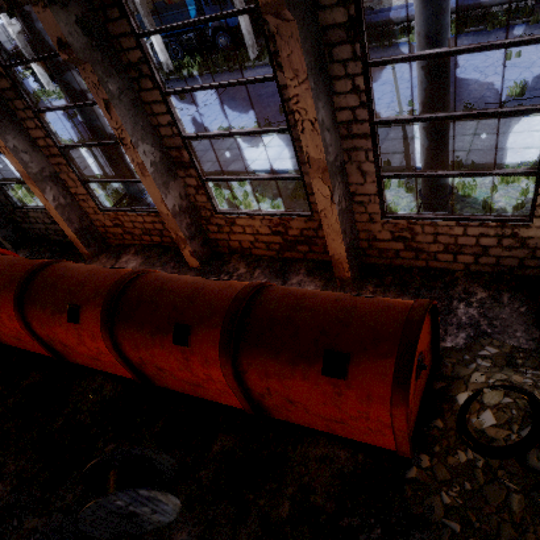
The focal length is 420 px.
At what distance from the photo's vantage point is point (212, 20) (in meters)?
8.21

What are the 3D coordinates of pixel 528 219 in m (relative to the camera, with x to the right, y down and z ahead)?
(4.86, -0.91, 7.84)

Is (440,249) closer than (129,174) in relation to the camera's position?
Yes

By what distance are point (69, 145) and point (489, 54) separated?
17.0m

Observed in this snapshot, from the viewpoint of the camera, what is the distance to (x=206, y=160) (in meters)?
19.2

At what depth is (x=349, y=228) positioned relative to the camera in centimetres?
937

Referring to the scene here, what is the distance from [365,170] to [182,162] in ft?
15.1

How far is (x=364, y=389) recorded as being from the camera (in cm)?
590

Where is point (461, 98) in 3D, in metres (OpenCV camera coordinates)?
(7.24, -6.30, 16.51)

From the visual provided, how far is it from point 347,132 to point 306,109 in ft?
3.88

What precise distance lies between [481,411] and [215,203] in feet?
26.3

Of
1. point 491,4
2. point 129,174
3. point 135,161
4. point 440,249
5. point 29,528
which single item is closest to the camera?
point 29,528

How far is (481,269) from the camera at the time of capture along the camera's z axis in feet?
29.4

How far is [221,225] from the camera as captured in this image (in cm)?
1179

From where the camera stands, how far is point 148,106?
33.3ft

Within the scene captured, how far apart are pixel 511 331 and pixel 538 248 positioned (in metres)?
1.72

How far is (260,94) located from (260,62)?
491 centimetres

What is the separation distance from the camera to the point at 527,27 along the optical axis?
64.7 ft

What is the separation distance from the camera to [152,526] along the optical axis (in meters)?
6.86

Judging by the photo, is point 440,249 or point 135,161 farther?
point 135,161

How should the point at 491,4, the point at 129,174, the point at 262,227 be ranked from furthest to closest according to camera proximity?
the point at 491,4 → the point at 129,174 → the point at 262,227

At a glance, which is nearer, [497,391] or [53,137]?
[497,391]

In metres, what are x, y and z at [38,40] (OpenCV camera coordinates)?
(-5.67, -5.54, 11.70)
